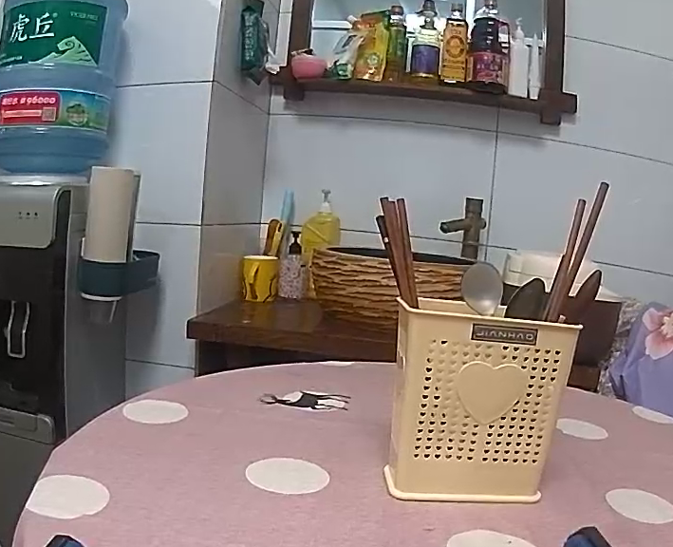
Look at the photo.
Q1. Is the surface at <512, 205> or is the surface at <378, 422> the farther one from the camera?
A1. surface at <512, 205>

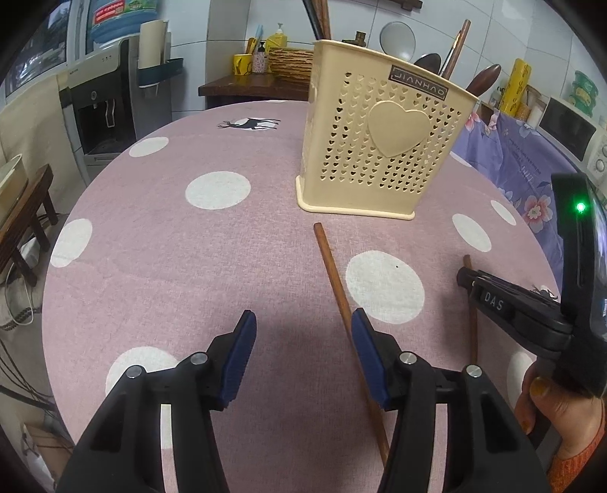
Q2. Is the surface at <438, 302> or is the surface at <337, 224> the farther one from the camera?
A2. surface at <337, 224>

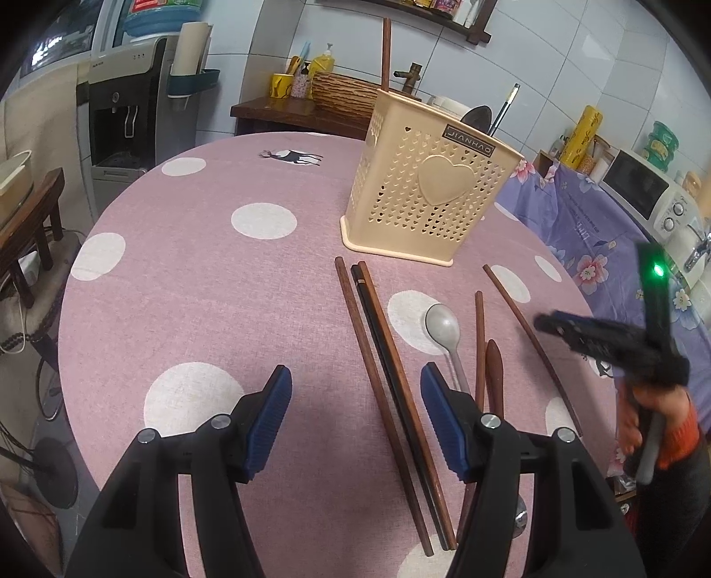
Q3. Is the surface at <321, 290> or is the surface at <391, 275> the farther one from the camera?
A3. surface at <391, 275>

